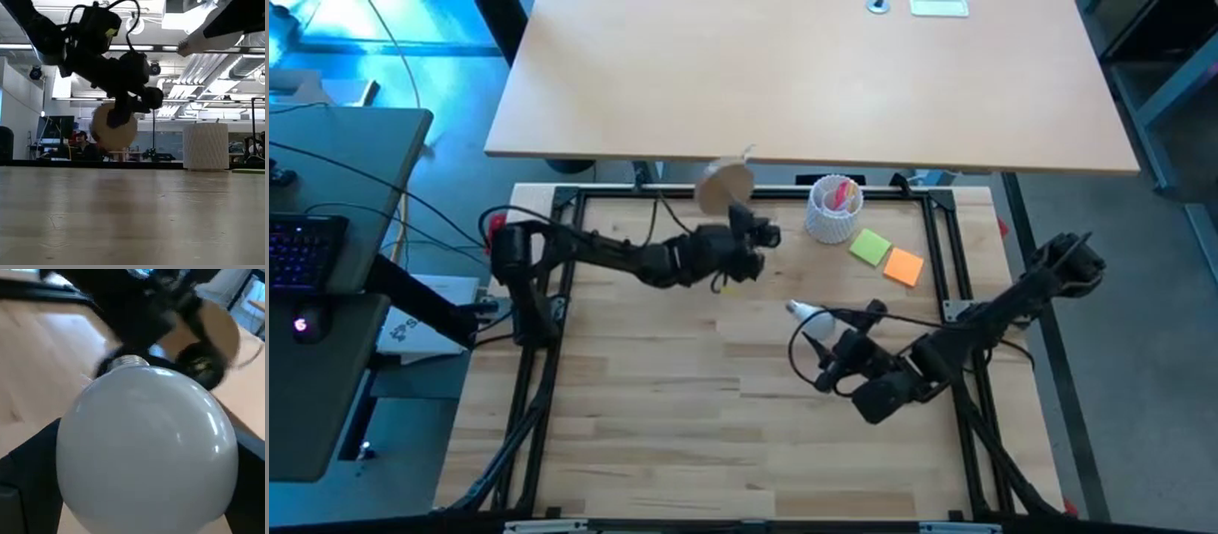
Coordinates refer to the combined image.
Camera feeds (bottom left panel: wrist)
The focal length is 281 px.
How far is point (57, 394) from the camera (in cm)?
43.8
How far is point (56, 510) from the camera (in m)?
0.085
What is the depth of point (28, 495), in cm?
6.4
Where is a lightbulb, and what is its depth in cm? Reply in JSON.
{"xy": [146, 451], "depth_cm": 7.2}
